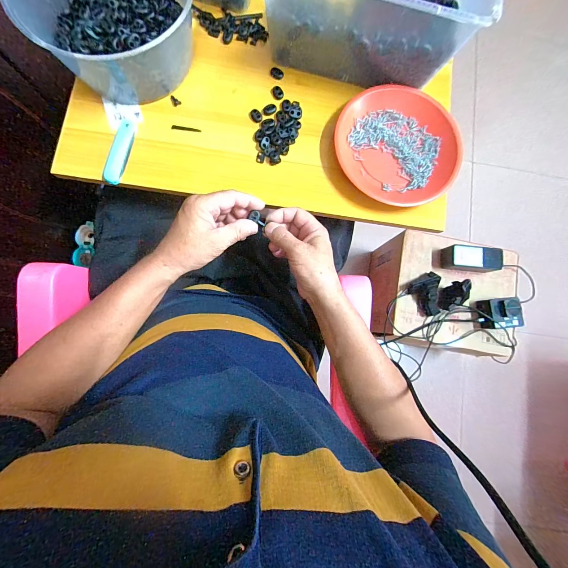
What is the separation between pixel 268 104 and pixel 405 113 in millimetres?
222

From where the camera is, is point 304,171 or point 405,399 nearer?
point 405,399

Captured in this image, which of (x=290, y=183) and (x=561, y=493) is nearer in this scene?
(x=290, y=183)

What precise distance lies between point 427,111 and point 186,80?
38.5cm

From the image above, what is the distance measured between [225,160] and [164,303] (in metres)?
0.236

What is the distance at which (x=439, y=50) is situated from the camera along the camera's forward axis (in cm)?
38.1

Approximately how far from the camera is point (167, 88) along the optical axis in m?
0.428

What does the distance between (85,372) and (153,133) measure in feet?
1.135

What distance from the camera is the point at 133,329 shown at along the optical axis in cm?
34.0

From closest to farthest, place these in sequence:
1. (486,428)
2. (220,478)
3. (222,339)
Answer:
(220,478), (222,339), (486,428)

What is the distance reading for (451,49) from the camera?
1.234ft

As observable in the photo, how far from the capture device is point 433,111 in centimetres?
43.9

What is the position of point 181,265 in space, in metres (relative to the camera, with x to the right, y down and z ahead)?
(-0.121, -0.021, 0.327)

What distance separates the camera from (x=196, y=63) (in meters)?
0.444

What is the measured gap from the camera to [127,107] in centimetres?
42.7

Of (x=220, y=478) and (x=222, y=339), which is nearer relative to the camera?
(x=220, y=478)

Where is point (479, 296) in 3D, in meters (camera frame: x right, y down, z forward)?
(0.496, 0.031, 0.703)

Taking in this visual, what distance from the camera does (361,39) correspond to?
1.256 ft

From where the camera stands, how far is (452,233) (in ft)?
3.384

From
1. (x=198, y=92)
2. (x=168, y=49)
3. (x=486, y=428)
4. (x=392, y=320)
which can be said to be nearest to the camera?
(x=168, y=49)

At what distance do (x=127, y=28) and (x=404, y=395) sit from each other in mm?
630

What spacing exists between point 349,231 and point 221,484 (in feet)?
1.388

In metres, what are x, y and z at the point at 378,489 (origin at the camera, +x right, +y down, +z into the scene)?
(0.075, 0.163, 0.221)
